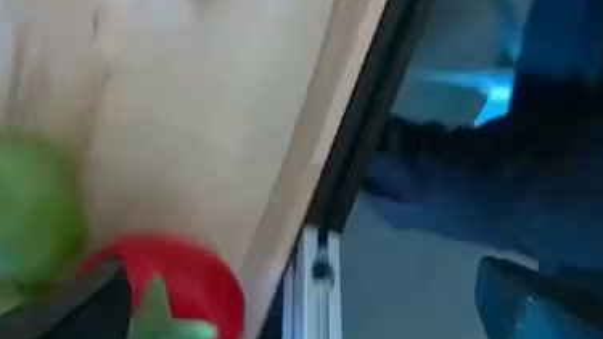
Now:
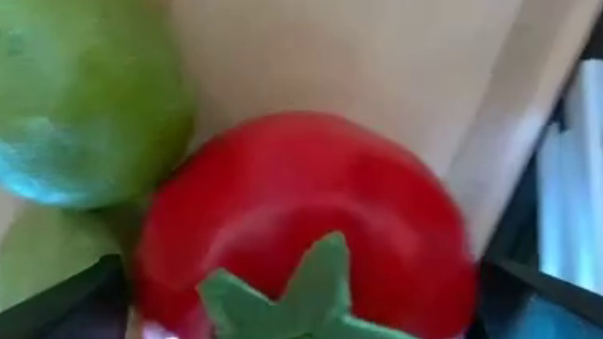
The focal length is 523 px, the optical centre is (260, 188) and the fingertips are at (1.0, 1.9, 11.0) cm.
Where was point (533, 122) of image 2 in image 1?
[278, 264]
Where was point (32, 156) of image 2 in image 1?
out of view
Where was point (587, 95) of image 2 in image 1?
[304, 247]
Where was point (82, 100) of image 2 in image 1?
[35, 217]
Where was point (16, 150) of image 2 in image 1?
out of view
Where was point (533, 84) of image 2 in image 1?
[278, 238]
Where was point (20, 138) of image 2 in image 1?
out of view
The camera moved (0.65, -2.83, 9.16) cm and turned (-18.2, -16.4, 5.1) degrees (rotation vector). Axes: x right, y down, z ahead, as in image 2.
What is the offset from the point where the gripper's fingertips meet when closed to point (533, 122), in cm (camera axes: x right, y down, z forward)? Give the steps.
In image 1: (278, 264)
Lens distortion: small
Corrected for the turn = (278, 264) rotated by (18.2, 16.4, -5.1) degrees = (435, 86)
Shift in x = 435 - 533 = -98 px
Pixels from centre = 435 - 260 = 175 px
Depth = (focal length × move right - pixels from centre × move ahead) / shift = (523 × 0.65 - 175 × 9.16) / (-98) = (339.95 - 1603) / (-98) = -1263.05 / (-98) = 12.9 cm
Right of the camera = (x - centre x) × depth / focal length = (533 - 260) × 12.9 / 523 = 6.7 cm
Down from the camera = (y - centre y) × depth / focal length = (122 - 188) × 12.9 / 523 = -1.6 cm
From the fingertips = (right, down, depth) - fingertips = (6.7, -1.6, 12.9) - (1.0, 1.9, 11.0) = (5.7, -3.5, 1.9) cm
Between the fingers? no
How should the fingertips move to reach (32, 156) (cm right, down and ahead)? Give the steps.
In image 1: out of view, so can't triangulate
Estimated depth ≈ 9.6 cm
Right of the camera = (x - centre x) × depth / focal length = (32 - 260) × 9.6 / 523 = -4.2 cm
Down from the camera = (y - centre y) × depth / focal length = (156 - 188) × 9.6 / 523 = -0.6 cm
From the fingertips = (right, down, depth) - fingertips = (-4.2, -0.6, 9.6) - (1.0, 1.9, 11.0) = (-5.2, -2.5, -1.4) cm
Between the fingers? no
